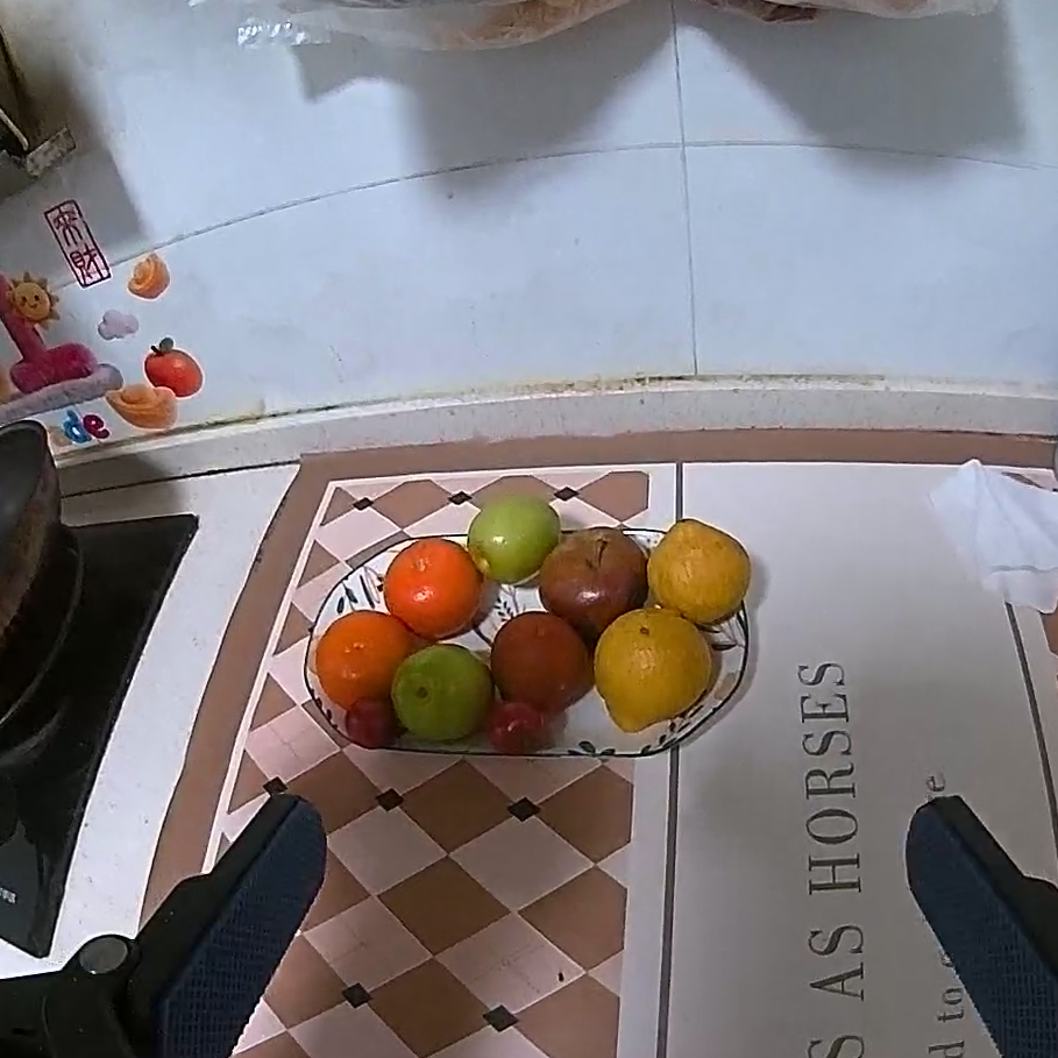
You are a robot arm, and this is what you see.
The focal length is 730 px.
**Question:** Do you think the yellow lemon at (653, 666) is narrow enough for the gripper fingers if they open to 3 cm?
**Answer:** No.

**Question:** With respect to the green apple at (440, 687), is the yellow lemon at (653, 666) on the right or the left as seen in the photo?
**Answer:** Right.

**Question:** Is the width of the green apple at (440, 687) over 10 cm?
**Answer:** No.

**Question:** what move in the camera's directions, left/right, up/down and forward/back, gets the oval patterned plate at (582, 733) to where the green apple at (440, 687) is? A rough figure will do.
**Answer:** Left: 7 cm, up: 3 cm and back: 3 cm.

